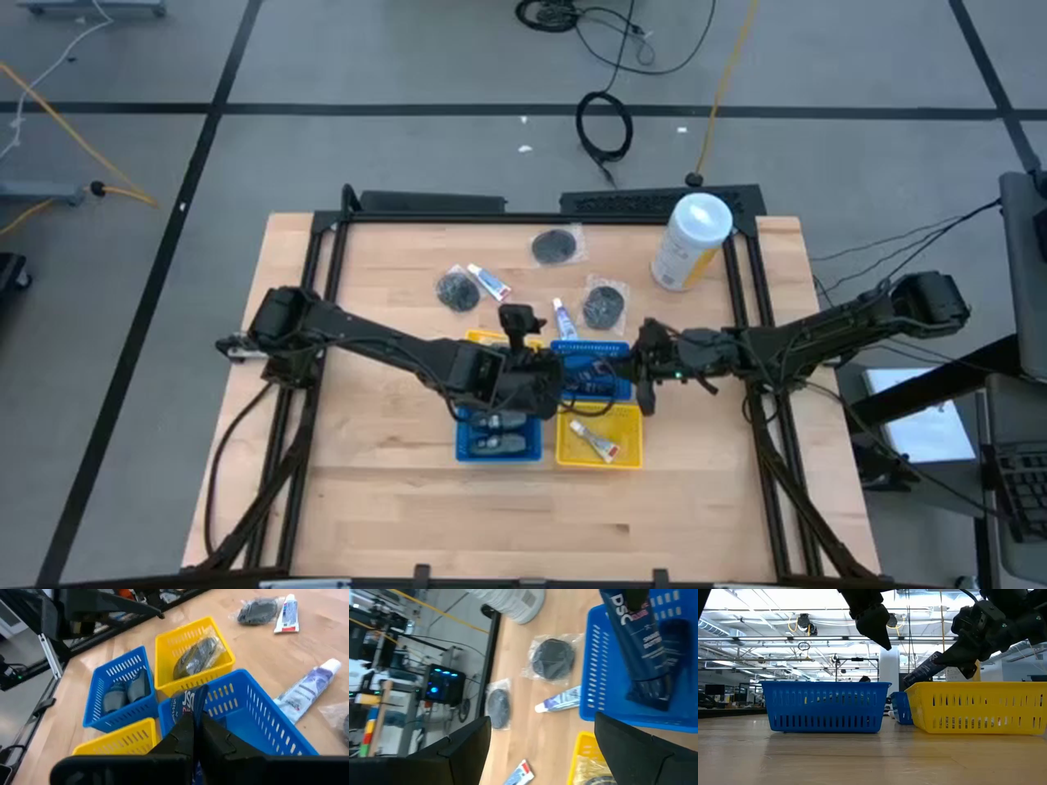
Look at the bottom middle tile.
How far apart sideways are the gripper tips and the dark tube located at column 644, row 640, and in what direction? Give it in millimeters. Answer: 91 millimetres right.
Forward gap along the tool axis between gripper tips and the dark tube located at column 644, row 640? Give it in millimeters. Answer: 58 millimetres forward.
